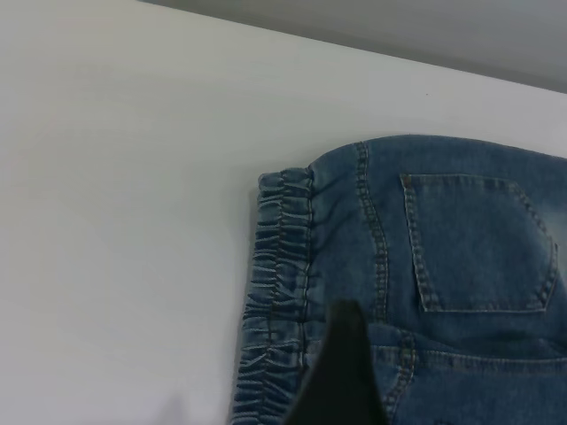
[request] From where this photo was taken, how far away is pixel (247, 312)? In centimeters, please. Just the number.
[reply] 37.2
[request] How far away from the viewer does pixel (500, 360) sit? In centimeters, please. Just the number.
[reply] 37.3
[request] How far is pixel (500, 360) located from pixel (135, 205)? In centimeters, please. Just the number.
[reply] 27.9
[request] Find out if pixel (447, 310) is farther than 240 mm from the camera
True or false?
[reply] true
